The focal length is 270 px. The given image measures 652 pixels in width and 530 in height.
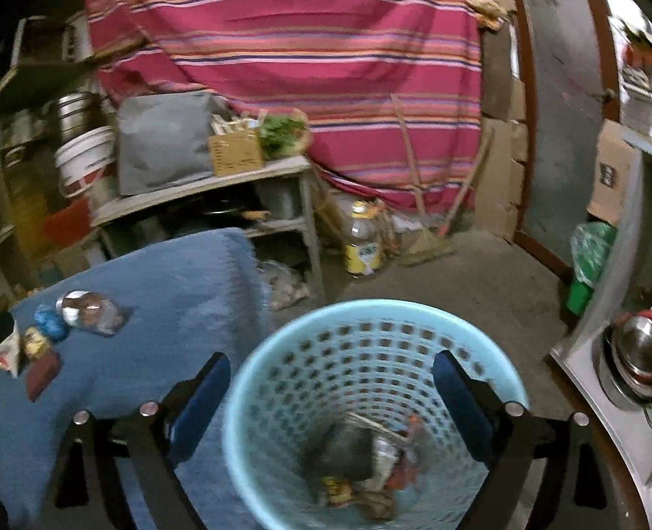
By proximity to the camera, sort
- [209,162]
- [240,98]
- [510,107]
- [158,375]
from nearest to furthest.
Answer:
[158,375] → [209,162] → [240,98] → [510,107]

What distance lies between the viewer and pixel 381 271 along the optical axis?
1206 millimetres

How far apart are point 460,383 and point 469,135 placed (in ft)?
4.91

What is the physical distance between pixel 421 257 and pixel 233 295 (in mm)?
1059

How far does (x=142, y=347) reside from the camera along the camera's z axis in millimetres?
250

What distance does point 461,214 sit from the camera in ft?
4.56

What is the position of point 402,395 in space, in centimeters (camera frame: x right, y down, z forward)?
(10.5, 17.8, 33.0)

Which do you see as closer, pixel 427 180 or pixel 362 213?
pixel 362 213

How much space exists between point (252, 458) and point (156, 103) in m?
0.98

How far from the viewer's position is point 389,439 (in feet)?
1.01

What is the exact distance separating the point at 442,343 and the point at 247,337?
0.761 ft

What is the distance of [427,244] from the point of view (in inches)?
49.85

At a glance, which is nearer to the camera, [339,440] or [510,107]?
[339,440]

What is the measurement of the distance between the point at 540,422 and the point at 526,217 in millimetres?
1572

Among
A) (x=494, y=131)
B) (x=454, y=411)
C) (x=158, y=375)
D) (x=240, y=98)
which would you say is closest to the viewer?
(x=454, y=411)

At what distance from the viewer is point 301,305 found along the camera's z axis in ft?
3.54

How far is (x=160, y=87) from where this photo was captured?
766 mm

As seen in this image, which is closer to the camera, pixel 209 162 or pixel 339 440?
pixel 339 440

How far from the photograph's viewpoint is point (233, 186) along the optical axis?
86.0 centimetres

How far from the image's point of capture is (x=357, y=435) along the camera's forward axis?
1.058ft

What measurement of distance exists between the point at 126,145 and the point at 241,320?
2.886 ft

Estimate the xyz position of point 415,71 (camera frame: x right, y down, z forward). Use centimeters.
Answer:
(42.1, -93.6, 100.5)

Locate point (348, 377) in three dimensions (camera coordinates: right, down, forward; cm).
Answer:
(2.9, 14.4, 32.5)
